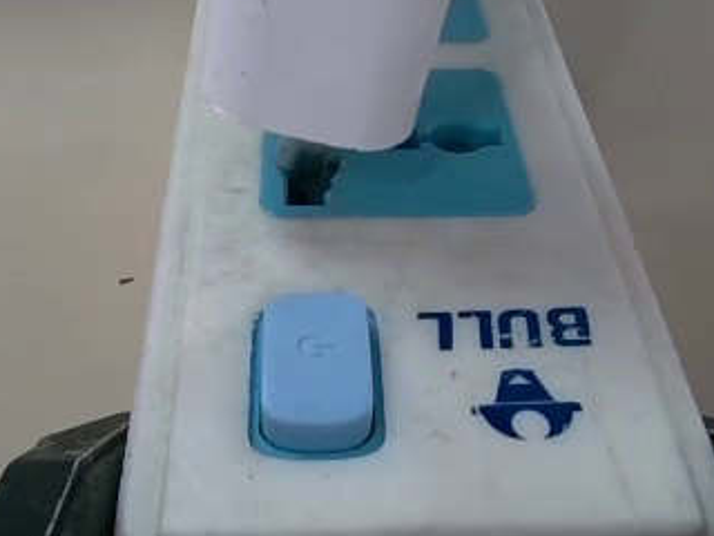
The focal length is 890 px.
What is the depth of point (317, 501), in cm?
7.5
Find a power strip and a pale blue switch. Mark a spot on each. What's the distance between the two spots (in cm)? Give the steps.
Power strip: at (538, 496), depth ≈ 7.6 cm
Pale blue switch: at (315, 336), depth ≈ 8.3 cm
Gap across the image ≈ 2.4 cm
Depth gap = 8.3 - 7.6 = 0.7 cm
Total distance = sqrt(gap across the image^2 + depth gap^2) = sqrt(2.4^2 + 0.7^2) = 2.5 cm
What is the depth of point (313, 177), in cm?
10.2
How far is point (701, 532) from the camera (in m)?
0.074
